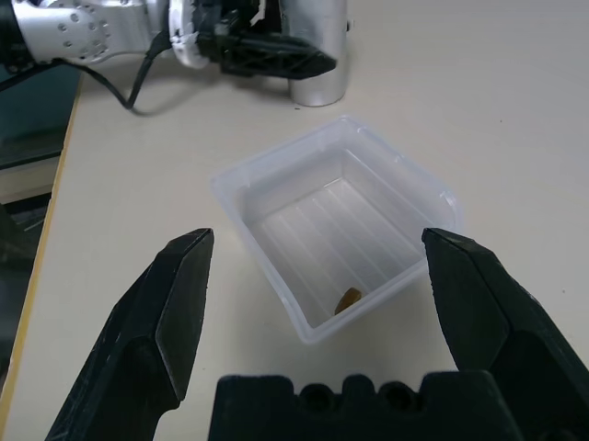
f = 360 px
1. Need depth of pixel (538, 115) from the camera.
(A) 29.0 centimetres (B) 56.0 centimetres
(A)
2. What is the depth value of pixel (312, 368)?
(A) 17.5 centimetres (B) 8.2 centimetres (C) 37.4 centimetres (D) 80.0 centimetres
(A)
3. farther from camera: pixel (51, 267) or pixel (293, 84)?
(A) pixel (51, 267) (B) pixel (293, 84)
(B)
4. Depth reading at pixel (379, 111)?
(A) 31.4 centimetres (B) 51.1 centimetres (C) 19.3 centimetres (D) 11.9 centimetres
(A)
